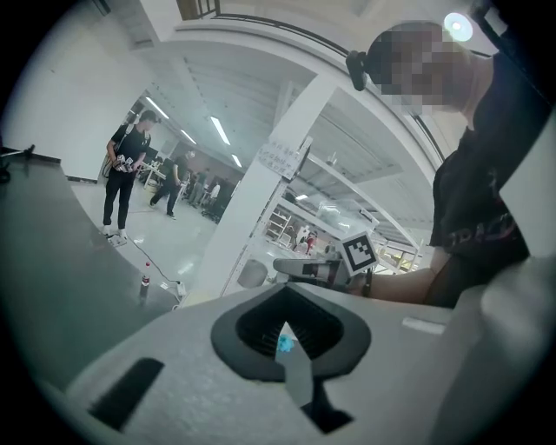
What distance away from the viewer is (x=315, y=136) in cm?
205.4

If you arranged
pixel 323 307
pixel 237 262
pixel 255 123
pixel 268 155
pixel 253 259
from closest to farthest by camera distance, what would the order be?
pixel 323 307 < pixel 268 155 < pixel 237 262 < pixel 253 259 < pixel 255 123

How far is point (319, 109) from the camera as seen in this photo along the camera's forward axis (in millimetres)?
849

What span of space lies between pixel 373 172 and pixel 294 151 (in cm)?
202.4

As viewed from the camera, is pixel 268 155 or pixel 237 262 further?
pixel 237 262

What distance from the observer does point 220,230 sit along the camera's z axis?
2.662 feet

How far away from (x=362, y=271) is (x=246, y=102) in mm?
2932

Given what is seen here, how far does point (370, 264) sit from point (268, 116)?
2771mm

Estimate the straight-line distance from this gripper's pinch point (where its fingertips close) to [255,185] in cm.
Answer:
78.8

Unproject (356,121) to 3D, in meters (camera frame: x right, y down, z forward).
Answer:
(0.842, -1.106, 1.131)

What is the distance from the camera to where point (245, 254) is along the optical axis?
3.093 feet

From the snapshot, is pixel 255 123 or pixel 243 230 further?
pixel 255 123

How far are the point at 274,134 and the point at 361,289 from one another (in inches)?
37.96

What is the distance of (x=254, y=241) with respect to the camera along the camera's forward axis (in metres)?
0.948

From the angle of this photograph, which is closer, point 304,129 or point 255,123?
point 304,129

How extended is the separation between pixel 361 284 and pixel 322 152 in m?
2.751

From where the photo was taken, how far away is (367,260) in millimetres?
199

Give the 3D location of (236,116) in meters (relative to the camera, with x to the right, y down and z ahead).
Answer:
(-0.989, -2.345, 2.400)

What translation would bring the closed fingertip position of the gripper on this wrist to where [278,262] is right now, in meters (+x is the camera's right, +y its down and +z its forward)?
(-0.013, 0.033, 0.149)

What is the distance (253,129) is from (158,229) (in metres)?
3.033

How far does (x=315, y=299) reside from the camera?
7.8 cm

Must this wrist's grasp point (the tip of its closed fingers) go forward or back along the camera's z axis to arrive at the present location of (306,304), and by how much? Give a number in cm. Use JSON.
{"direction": "back", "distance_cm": 2.9}

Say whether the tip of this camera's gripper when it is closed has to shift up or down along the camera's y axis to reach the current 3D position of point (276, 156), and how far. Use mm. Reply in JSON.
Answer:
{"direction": "up", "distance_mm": 480}

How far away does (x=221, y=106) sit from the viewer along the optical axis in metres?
2.201

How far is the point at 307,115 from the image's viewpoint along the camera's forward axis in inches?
32.98

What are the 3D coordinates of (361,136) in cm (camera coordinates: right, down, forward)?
(116.3, -121.7, 151.8)

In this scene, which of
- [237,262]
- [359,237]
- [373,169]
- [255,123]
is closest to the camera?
[359,237]
